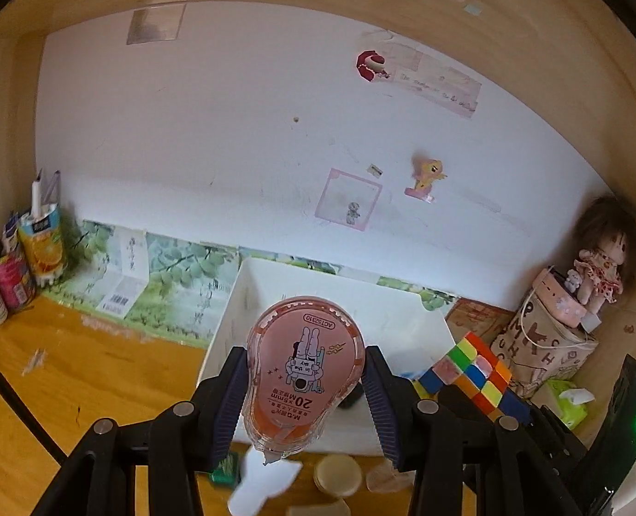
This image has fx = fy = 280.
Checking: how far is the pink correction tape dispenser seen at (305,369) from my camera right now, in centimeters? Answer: Roughly 10.0 cm from the viewpoint.
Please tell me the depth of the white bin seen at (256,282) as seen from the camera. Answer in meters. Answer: Somewhere near 0.421 m.
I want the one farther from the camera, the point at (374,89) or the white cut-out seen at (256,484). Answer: Looks like the point at (374,89).
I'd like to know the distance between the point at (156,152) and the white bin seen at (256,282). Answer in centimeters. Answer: Best guess: 24.4 cm.
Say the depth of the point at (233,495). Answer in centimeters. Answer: 18.4 cm or so.
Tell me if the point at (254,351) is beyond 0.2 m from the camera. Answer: No
